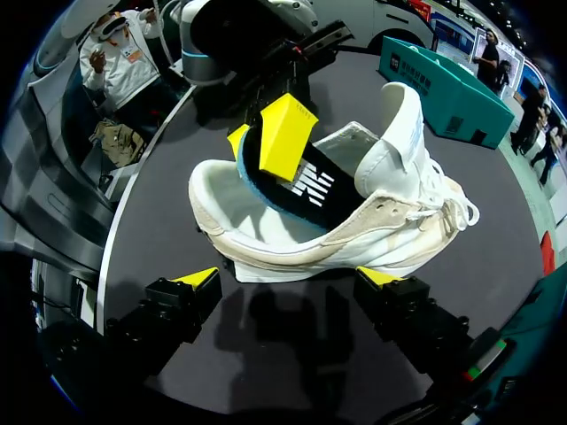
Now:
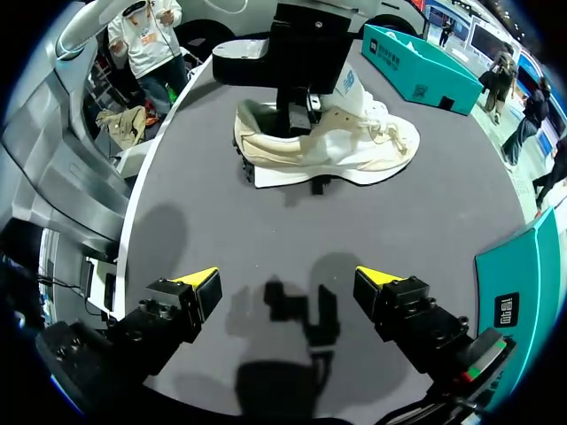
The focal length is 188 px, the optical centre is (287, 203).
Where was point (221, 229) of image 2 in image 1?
hidden
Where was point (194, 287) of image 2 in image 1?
on the gripper
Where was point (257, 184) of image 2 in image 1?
[239, 279]
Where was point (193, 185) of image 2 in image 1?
[163, 257]
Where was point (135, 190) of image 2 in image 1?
[108, 240]
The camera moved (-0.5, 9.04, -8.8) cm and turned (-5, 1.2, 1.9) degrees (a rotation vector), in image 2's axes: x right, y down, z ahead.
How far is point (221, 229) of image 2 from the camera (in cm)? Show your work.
In image 1: hidden, so can't triangulate
Depth ≈ 25.2 cm
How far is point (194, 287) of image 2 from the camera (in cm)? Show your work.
In image 1: it moves with the camera, so can't triangulate
Depth ≈ 7.7 cm
